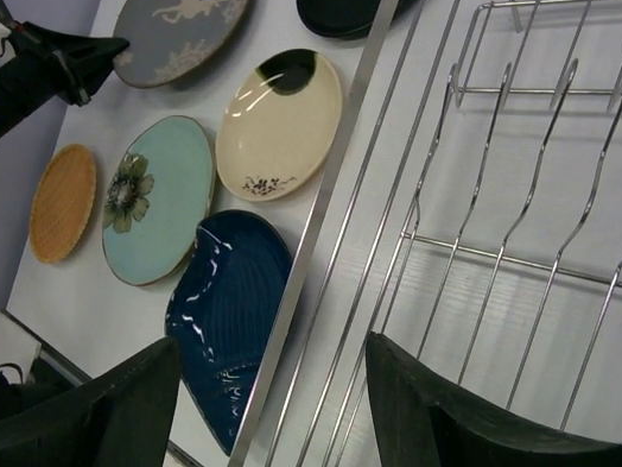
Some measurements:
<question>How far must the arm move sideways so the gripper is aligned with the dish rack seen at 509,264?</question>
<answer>Maybe 14.9 cm to the right.</answer>
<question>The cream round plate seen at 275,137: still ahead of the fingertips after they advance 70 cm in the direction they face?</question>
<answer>Nope.</answer>
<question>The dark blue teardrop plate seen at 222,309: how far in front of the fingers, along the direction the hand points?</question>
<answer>17.6 cm more.</answer>
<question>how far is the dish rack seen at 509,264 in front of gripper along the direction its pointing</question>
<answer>About 12.2 cm, forward only.</answer>
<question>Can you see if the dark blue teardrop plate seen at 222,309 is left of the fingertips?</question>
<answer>Yep.</answer>
